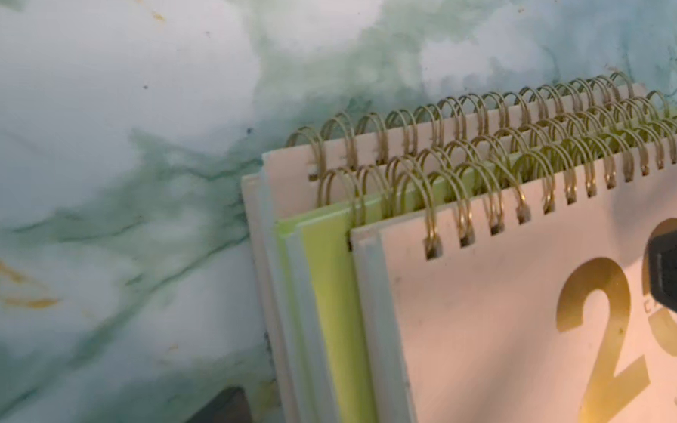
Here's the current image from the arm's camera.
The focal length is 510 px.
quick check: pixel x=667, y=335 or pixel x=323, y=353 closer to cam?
Pixel x=323, y=353.
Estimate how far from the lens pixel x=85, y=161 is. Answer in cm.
Roughly 11.9 cm.
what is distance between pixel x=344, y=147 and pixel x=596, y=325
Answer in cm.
Roughly 7.5 cm.
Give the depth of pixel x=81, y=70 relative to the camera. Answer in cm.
Roughly 11.9 cm.
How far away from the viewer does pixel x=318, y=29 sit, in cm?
Roughly 13.8 cm.
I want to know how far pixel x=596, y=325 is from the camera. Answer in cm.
Roughly 12.1 cm.
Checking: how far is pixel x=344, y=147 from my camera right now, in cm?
Roughly 12.6 cm.
